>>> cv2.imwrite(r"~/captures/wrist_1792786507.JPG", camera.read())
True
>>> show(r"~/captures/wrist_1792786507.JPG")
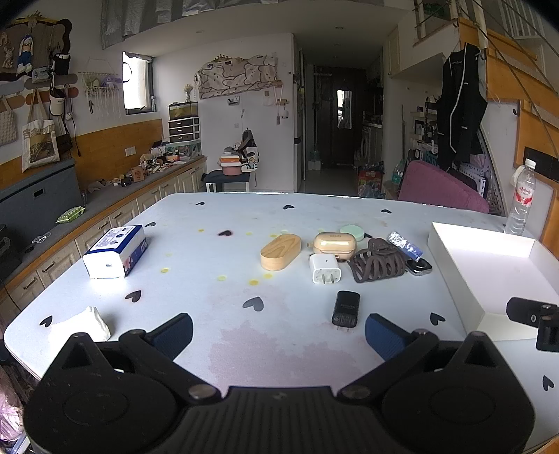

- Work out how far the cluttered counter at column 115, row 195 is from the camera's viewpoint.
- The cluttered counter at column 115, row 195 sits about 1.645 m away.
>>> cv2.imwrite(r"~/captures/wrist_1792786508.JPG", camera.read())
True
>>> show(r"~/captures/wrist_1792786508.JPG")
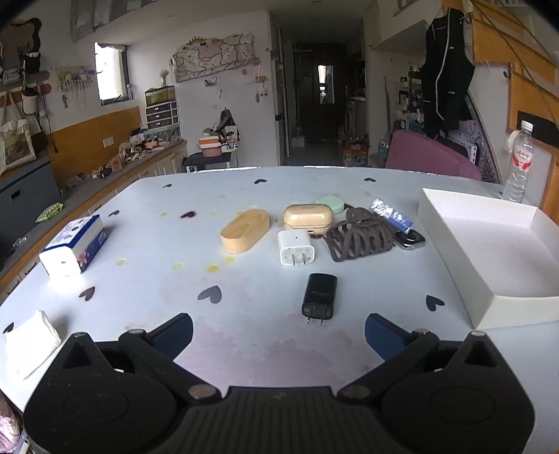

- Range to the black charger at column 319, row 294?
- 0.250 m or so.
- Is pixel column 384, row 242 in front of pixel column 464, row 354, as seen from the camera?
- No
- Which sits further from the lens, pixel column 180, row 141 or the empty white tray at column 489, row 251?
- It's pixel column 180, row 141.
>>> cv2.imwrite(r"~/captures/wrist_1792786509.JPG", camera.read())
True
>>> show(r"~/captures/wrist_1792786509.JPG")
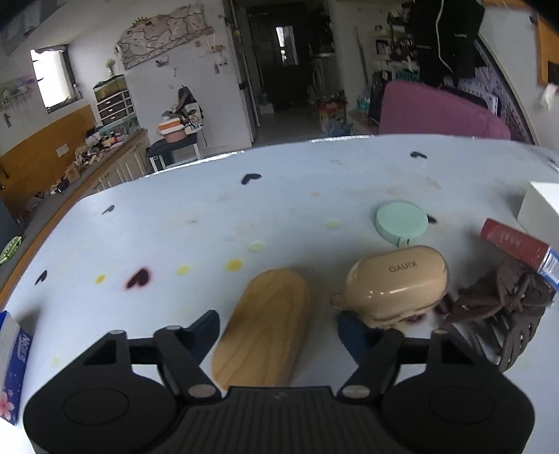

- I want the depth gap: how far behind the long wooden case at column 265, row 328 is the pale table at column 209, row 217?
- 0.138 m, approximately.
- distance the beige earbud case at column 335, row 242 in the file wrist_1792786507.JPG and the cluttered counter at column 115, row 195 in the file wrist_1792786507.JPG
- Roughly 1.854 m in a straight line.
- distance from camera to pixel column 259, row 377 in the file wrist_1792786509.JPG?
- Maybe 0.127 m.
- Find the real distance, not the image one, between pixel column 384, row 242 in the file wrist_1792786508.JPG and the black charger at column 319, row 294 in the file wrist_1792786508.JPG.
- Approximately 0.131 m.
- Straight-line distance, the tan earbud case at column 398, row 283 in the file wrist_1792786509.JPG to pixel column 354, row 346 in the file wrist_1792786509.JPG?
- Just about 0.050 m.
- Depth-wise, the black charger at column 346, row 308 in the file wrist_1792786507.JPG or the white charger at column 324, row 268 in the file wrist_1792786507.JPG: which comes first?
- It looks like the black charger is nearer.
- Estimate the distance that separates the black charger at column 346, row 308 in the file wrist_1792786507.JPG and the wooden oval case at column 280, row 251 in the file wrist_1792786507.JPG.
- approx 0.159 m
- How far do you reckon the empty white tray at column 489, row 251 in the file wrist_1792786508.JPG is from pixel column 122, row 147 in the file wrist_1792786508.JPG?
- Estimated: 2.981 m.
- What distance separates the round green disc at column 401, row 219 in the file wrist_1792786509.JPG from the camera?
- Roughly 0.214 m from the viewpoint.
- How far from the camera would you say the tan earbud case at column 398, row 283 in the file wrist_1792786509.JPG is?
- I'd say 0.140 m.
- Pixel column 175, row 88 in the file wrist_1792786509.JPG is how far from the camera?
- Approximately 2.043 m.
